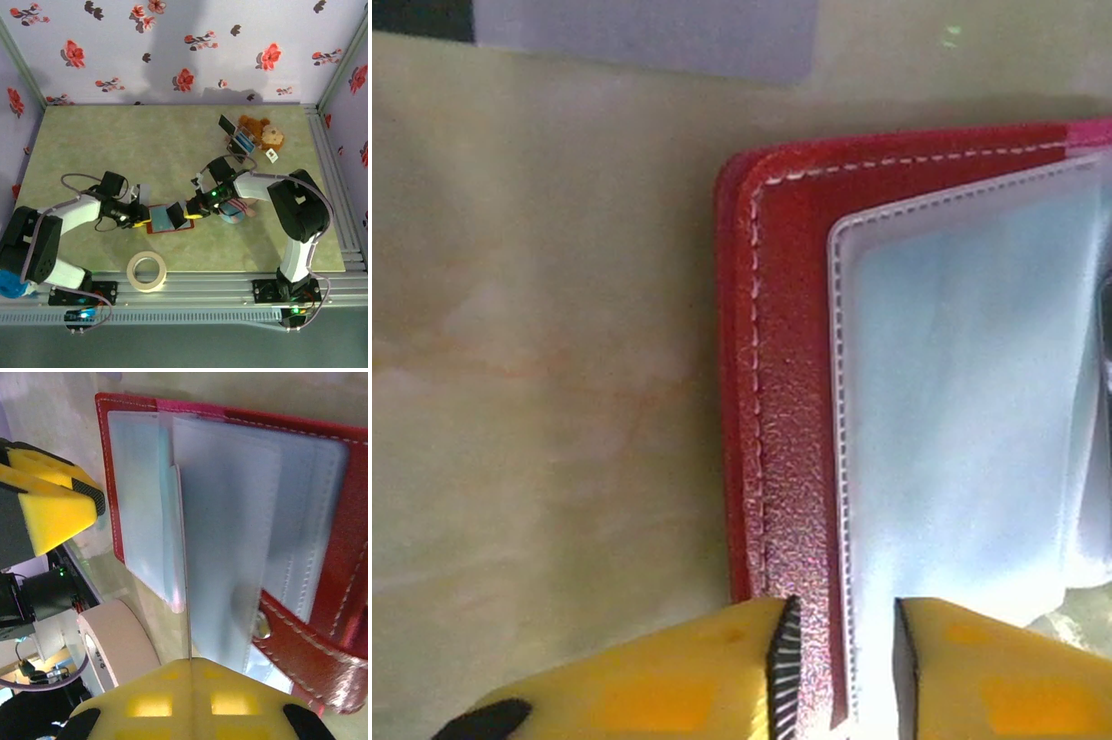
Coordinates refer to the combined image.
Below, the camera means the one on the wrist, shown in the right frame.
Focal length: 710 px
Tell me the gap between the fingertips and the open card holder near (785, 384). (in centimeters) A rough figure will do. 3 cm
